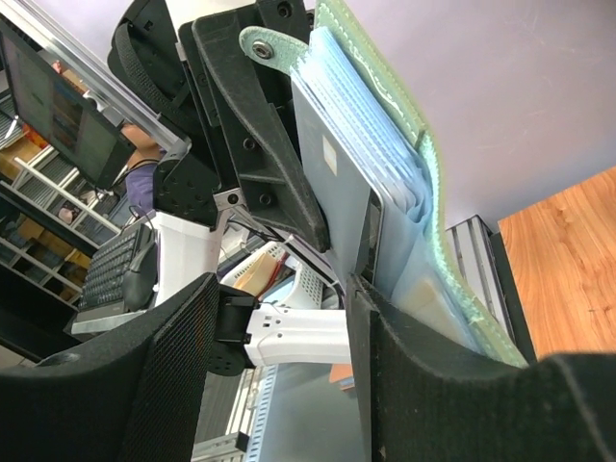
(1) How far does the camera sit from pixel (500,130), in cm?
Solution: That's 61.5 cm.
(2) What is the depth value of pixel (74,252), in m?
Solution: The camera is 4.310 m from pixel (74,252).
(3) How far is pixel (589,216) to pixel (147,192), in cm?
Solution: That's roughly 60.8 cm.
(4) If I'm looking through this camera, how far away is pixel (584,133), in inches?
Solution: 23.3 in.
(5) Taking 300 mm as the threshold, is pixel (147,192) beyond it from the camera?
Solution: Yes.
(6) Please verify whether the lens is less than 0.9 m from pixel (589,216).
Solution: Yes.
